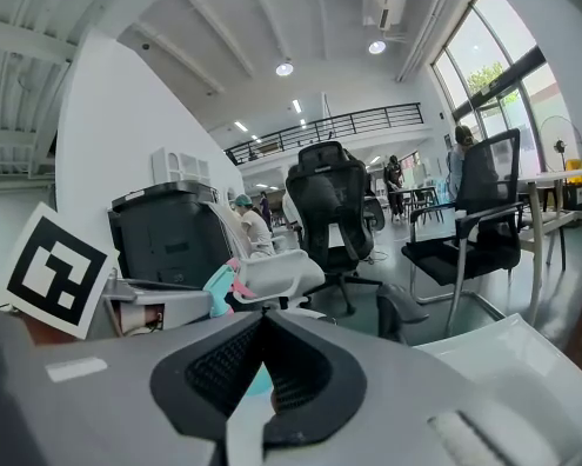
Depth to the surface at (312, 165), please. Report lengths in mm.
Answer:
1097
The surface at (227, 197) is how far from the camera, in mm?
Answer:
3388
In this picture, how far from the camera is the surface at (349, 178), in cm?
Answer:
107.4
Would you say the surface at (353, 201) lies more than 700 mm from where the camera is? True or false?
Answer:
true
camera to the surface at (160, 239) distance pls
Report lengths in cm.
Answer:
72.3
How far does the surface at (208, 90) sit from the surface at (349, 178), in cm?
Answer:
602.9
